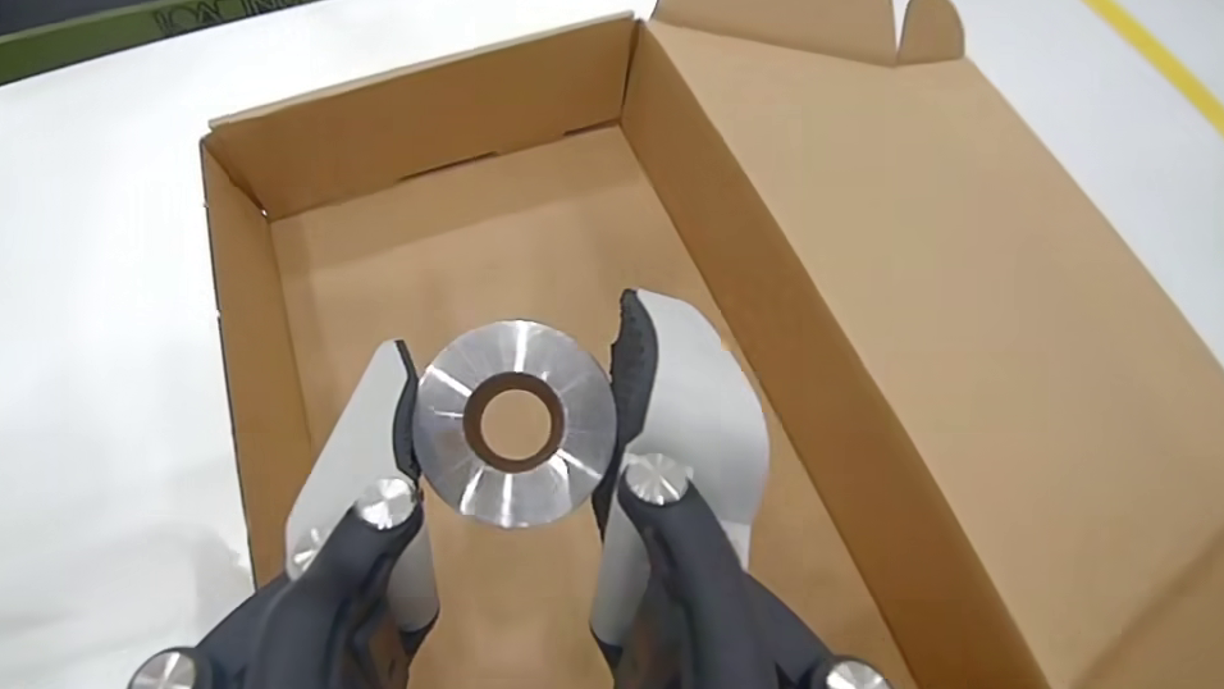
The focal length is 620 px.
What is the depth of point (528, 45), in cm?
28.6
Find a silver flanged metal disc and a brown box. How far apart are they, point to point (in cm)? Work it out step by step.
Silver flanged metal disc: pixel (542, 486), depth ≈ 10.8 cm
Brown box: pixel (1026, 500), depth ≈ 19.7 cm
Gap in the image plane ≈ 16.5 cm
Depth gap = 19.7 - 10.8 = 8.9 cm
Total distance = √(gap in the image plane² + depth gap²) = √(16.5² + 8.9²) = 18.7 cm
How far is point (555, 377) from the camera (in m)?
0.114
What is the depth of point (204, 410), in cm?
28.7
